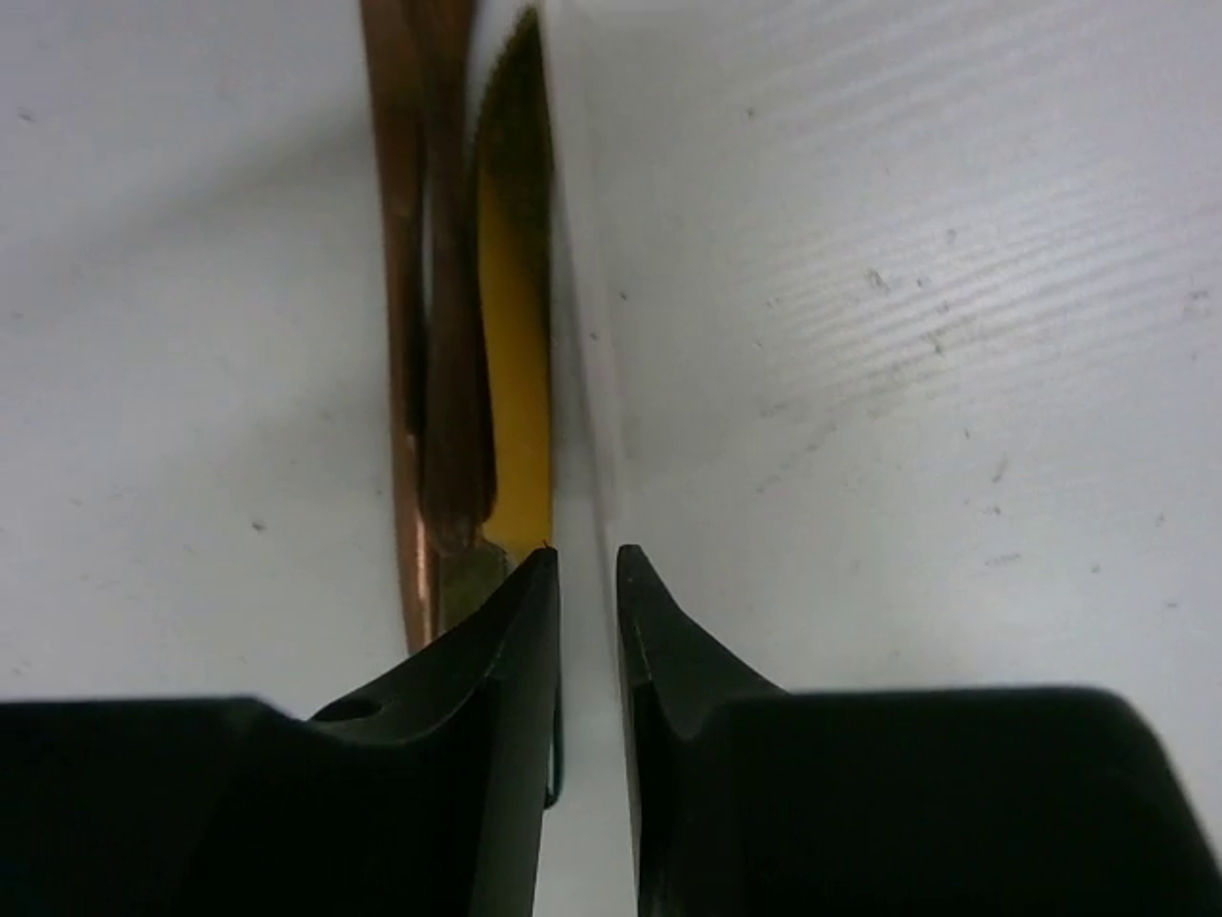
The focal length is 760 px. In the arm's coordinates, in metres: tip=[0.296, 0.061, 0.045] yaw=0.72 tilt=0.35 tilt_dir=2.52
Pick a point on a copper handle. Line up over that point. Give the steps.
Copper handle: pixel (407, 287)
Going straight down, the gripper lands at: (598, 505)
Gap right in the image ≈ -0.033 m
Gap up in the image ≈ 0.050 m
Image right, in the arm's axes = (cos(yaw), sin(yaw)) = (cos(0.72), sin(0.72)) = (0.752, 0.659)
Image up, in the arm's axes = (-sin(yaw), cos(yaw)) = (-0.659, 0.752)
Move = gap right * image right + gap up * image up = -0.033 * (0.752, 0.659) + 0.050 * (-0.659, 0.752) = (-0.058, 0.016) m
Target = tip + move = (0.296, 0.061) + (-0.058, 0.016) = (0.238, 0.077) m
Distance to move = sqrt((-0.058)^2 + 0.016^2) = 0.060 m
Lined up already (within 0.02 m)? 0.060 >= 0.02, so no
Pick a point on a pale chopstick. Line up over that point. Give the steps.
Pale chopstick: pixel (579, 287)
Going straight down, the gripper lands at: (598, 505)
Gap right in the image ≈ -0.002 m
Gap up in the image ≈ 0.049 m
Image right, in the arm's axes = (cos(yaw), sin(yaw)) = (cos(0.72), sin(0.72)) = (0.752, 0.659)
Image up, in the arm's axes = (-sin(yaw), cos(yaw)) = (-0.659, 0.752)
Move = gap right * image right + gap up * image up = -0.002 * (0.752, 0.659) + 0.049 * (-0.659, 0.752) = (-0.034, 0.036) m
Target = tip + move = (0.296, 0.061) + (-0.034, 0.036) = (0.262, 0.097) m
Distance to move = sqrt((-0.034)^2 + 0.036^2) = 0.050 m
Lined up already (within 0.02 m)? 0.050 >= 0.02, so no
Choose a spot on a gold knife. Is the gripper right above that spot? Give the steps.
Gold knife: pixel (512, 287)
Going straight down, the gripper lands at: (598, 505)
Gap right in the image ≈ -0.014 m
Gap up in the image ≈ 0.049 m
Image right, in the arm's axes = (cos(yaw), sin(yaw)) = (cos(0.72), sin(0.72)) = (0.752, 0.659)
Image up, in the arm's axes = (-sin(yaw), cos(yaw)) = (-0.659, 0.752)
Move = gap right * image right + gap up * image up = -0.014 * (0.752, 0.659) + 0.049 * (-0.659, 0.752) = (-0.043, 0.028) m
Target = tip + move = (0.296, 0.061) + (-0.043, 0.028) = (0.253, 0.089) m
Distance to move = sqrt((-0.043)^2 + 0.028^2) = 0.051 m
Lined up (within 0.02 m)? 0.051 >= 0.02, so no
